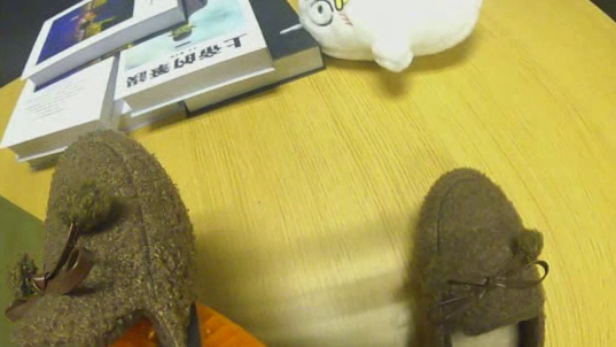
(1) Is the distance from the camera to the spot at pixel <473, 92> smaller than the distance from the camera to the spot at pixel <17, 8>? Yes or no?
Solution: Yes.
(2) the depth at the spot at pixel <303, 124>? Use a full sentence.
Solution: The camera depth at the spot at pixel <303, 124> is 359 mm.
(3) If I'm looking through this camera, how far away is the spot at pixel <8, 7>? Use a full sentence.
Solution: From the viewpoint of this photo, the spot at pixel <8, 7> is 466 mm away.
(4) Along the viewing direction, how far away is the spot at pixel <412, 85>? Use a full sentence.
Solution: The spot at pixel <412, 85> is at a depth of 363 mm.
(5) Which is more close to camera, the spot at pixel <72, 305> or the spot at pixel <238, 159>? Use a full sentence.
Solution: Weighing the spot at pixel <72, 305> against the spot at pixel <238, 159> for camera distance, the nearer is the spot at pixel <72, 305>.
